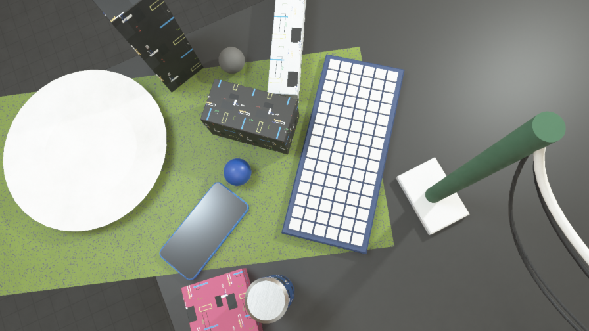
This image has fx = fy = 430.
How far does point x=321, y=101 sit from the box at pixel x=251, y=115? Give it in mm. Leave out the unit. 128
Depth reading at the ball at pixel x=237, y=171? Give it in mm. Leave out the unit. 635
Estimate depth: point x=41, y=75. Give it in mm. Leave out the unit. 1567
